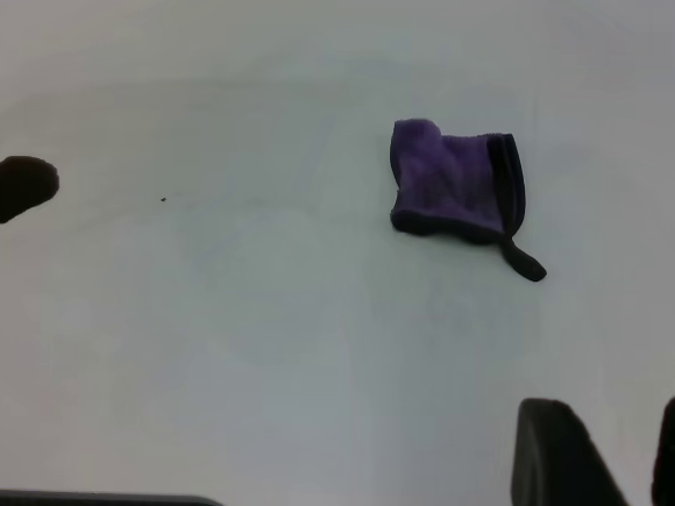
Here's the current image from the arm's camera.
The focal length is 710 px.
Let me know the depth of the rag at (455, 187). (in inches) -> 22.5 in
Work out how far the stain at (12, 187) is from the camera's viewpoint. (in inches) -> 23.9 in
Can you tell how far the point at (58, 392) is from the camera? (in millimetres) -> 503 mm
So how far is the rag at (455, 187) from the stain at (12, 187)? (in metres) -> 0.374 m
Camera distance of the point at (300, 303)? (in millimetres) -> 537 mm
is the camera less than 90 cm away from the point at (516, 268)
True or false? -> true
